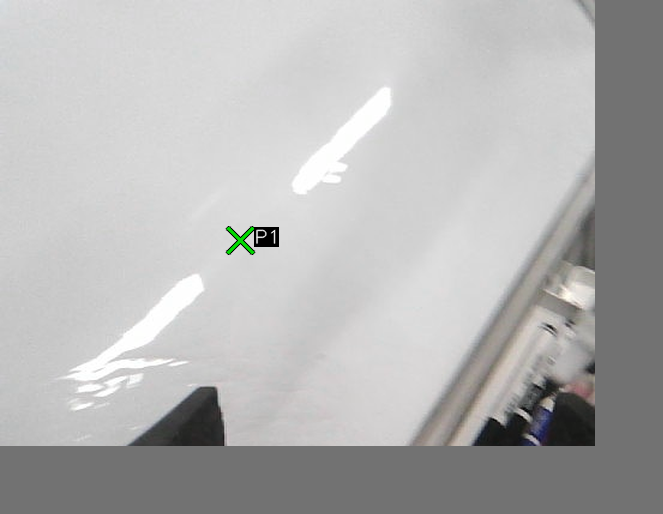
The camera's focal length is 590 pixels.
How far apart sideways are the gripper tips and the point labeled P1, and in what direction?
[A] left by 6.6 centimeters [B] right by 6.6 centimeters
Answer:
A
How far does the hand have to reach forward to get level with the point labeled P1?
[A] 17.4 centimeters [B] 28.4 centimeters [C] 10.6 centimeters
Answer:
A
